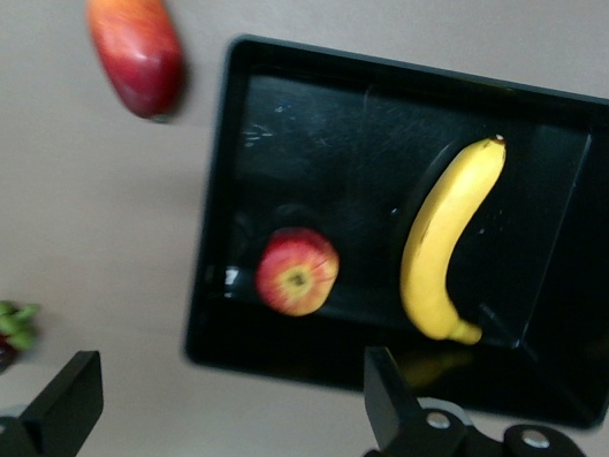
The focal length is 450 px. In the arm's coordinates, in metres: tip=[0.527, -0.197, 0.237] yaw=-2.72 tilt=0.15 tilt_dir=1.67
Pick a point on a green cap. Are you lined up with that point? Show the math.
Green cap: at (8, 325)
Where the gripper would land: (265, 196)
Error right in the picture ≈ -0.238 m
Error up in the picture ≈ -0.113 m
Picture right, in the arm's axes = (cos(yaw), sin(yaw)) = (cos(-2.72), sin(-2.72)) = (-0.912, -0.409)
Picture up, in the arm's axes = (-sin(yaw), cos(yaw)) = (0.409, -0.912)
Move = error right × picture right + error up × picture up = -0.238 × (-0.912, -0.409) + (-0.113) × (0.409, -0.912) = (0.171, 0.200) m
Target = tip + move = (0.527, -0.197) + (0.171, 0.200) = (0.698, 0.003) m
Distance to move = √(0.171² + 0.200²) = 0.263 m
Lined up (within 0.02 m)? 0.263 ≥ 0.02, so no
